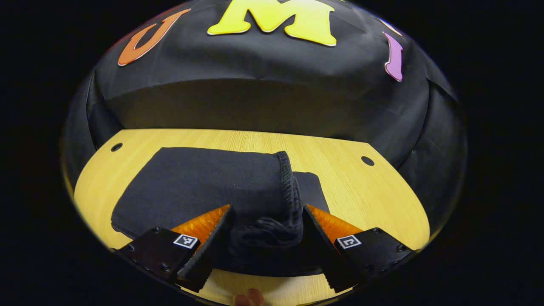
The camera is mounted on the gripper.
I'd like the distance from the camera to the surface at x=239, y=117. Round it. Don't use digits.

thirty-seven centimetres

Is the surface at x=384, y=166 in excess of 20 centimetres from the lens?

yes

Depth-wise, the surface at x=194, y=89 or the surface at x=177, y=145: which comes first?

the surface at x=194, y=89

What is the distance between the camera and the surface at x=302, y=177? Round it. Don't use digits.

twenty-six centimetres

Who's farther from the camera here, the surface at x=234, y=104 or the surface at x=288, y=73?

the surface at x=234, y=104

